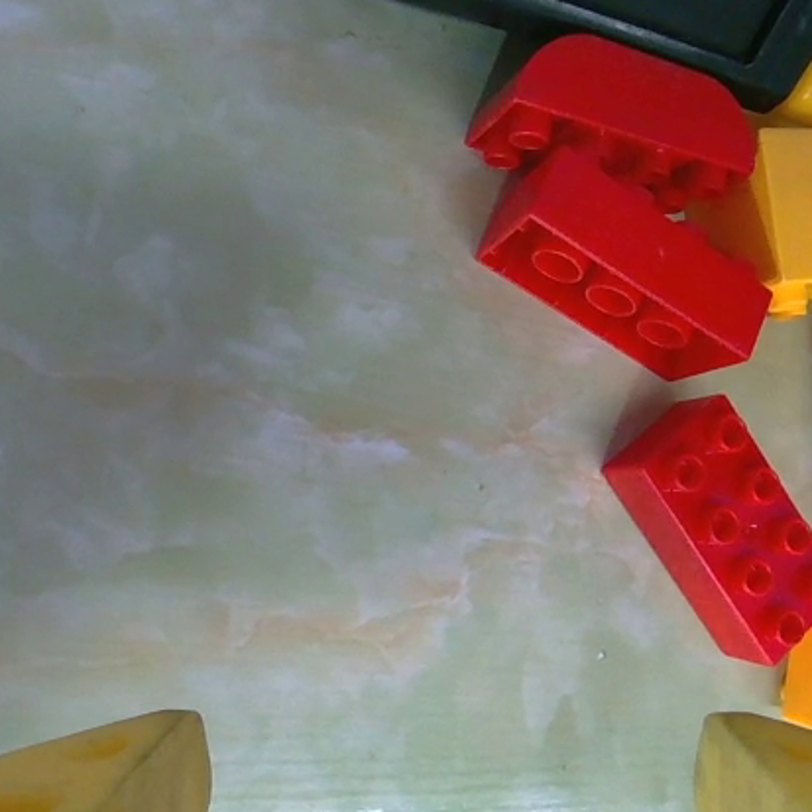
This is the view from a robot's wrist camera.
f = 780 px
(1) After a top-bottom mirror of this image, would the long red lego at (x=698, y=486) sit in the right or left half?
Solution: Right.
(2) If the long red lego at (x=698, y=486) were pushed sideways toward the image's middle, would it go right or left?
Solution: Left.
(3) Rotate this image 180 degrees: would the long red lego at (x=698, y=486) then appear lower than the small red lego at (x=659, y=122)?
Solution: No.
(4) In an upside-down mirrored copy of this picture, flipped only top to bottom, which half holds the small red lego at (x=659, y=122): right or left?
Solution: Right.
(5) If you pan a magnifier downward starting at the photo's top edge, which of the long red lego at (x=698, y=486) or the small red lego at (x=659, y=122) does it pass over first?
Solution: The small red lego.
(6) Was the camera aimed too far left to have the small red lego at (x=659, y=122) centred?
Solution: Yes.
